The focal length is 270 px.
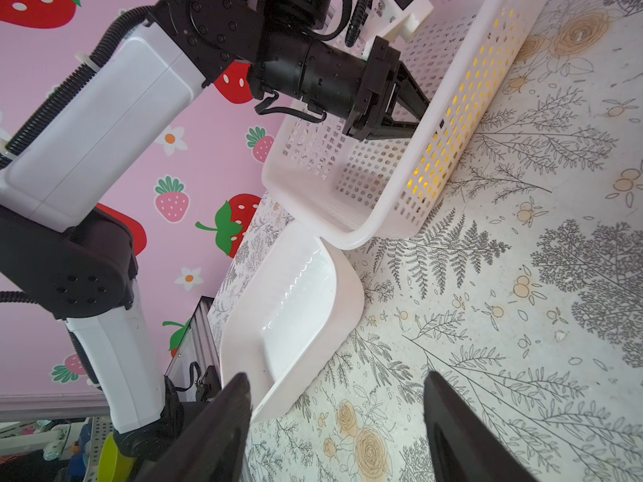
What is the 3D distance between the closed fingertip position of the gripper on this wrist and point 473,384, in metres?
0.179

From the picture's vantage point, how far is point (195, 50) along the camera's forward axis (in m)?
0.218

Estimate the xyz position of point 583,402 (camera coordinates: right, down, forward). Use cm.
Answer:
(16.8, 9.7, 16.5)

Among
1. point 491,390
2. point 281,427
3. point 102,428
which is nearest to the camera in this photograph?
point 491,390

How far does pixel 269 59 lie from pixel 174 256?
548 mm

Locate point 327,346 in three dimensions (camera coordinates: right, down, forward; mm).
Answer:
(8, 110, 306)

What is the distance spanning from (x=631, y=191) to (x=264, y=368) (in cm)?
45.0

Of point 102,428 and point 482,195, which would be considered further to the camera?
point 102,428

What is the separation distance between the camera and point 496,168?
0.249m

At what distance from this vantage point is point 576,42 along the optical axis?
0.744 feet

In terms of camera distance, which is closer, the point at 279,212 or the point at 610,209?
the point at 610,209

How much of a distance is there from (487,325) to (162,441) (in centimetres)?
45.6

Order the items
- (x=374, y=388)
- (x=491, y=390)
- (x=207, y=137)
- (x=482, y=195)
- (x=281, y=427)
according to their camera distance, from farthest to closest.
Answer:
(x=207, y=137)
(x=281, y=427)
(x=374, y=388)
(x=482, y=195)
(x=491, y=390)

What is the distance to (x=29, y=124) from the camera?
20.7cm

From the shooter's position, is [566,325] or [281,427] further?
[281,427]

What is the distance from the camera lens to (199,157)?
0.618 meters

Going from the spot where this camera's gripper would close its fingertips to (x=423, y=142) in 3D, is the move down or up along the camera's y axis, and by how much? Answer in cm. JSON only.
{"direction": "up", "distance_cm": 11.9}

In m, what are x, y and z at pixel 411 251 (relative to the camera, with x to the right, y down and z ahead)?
(0.100, 0.010, 0.294)

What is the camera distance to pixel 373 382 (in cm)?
28.5

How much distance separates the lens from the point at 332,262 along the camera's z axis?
0.952 feet

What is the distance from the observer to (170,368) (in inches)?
29.34

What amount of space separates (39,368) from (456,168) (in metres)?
0.877

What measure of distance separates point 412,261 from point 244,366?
0.965 ft

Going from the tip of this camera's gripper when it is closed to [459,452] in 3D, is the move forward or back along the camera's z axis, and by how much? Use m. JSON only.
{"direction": "back", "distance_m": 0.027}

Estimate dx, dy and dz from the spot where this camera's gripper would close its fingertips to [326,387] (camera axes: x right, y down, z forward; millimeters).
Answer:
(3, 116, 235)

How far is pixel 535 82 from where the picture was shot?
244 mm

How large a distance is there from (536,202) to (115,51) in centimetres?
34.7
